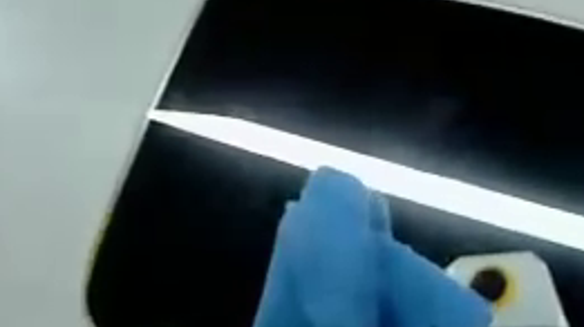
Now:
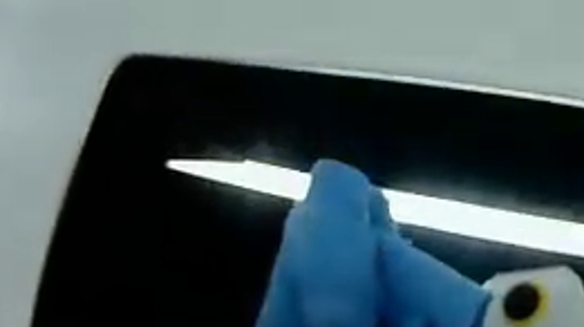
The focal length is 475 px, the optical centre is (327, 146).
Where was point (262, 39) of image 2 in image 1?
out of view
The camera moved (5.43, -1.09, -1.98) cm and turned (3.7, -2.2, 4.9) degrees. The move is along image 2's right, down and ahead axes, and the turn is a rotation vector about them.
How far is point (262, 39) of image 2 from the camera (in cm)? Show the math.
Match in image 1: out of view, so can't triangulate
Depth by eye ≈ 19.0 cm
